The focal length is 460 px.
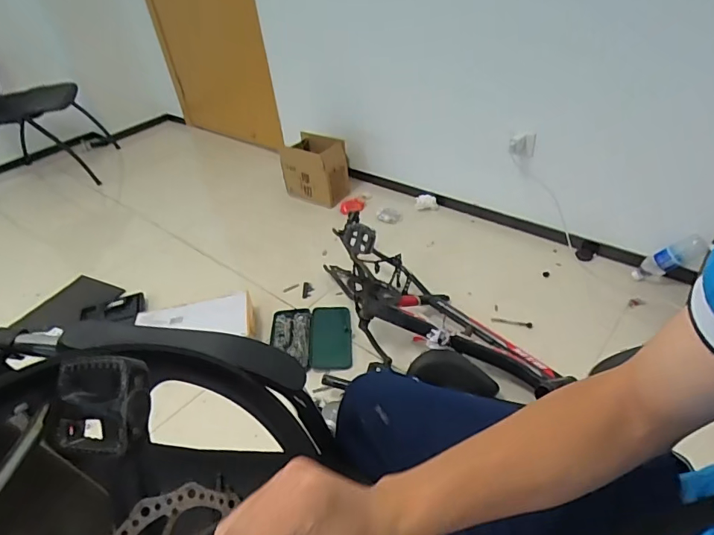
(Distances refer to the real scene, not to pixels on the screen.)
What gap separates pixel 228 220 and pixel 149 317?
1.715 feet

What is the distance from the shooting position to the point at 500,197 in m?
1.592

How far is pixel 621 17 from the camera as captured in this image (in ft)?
3.574

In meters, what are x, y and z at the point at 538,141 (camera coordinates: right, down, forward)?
(0.607, -0.422, 1.531)

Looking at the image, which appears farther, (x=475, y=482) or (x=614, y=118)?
(x=614, y=118)

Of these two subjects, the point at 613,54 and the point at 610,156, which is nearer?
the point at 613,54

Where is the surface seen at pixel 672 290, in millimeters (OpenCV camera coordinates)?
(939, 70, 1362)

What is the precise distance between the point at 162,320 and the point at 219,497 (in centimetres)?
112.4

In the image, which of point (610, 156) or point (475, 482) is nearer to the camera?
point (475, 482)

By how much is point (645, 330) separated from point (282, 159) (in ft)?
4.595

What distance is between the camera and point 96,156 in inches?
98.08

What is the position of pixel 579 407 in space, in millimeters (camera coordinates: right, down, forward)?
(170, 107, 350)

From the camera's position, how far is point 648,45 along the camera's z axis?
3.948 feet

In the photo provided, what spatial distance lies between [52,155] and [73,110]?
307mm

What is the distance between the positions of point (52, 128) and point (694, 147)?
2735 millimetres

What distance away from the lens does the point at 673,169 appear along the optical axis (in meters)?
1.355

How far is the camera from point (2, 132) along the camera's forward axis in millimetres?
2087

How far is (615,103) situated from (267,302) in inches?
49.94

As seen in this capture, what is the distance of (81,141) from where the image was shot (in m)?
2.421

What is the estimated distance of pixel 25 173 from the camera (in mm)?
2220

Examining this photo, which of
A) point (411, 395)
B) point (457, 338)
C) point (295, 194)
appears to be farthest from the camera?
point (295, 194)

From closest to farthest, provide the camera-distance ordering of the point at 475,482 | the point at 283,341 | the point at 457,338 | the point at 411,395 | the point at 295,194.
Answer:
1. the point at 475,482
2. the point at 411,395
3. the point at 457,338
4. the point at 283,341
5. the point at 295,194

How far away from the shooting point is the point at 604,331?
1.369m
